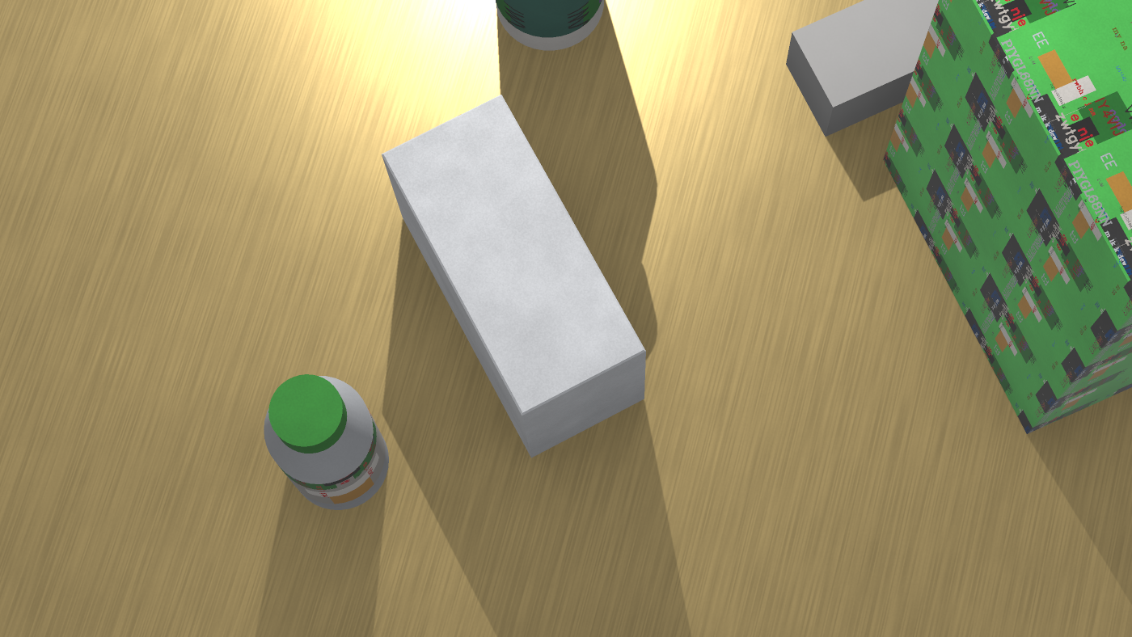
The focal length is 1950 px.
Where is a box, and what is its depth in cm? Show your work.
Location: (517, 275)
Edges: (439, 125), (598, 422)
Span in pixels = √((598 - 439)² + (422 - 125)²) = 337 px
Real span ≈ 14.9 cm
Depth = focal length · real span / span in pixels = 1950 · 14.9 / 337 = 86.2 cm
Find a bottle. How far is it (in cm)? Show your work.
Location: (326, 441)
Edges: (283, 472), (368, 409)
Span in pixels = √((368 - 283)² + (472 - 409)²) = 106 px
Real span ≈ 4.4 cm
Depth = focal length · real span / span in pixels = 1950 · 4.4 / 106 = 80.9 cm
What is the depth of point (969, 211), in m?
0.82
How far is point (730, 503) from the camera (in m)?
0.87
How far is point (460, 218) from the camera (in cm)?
82.2
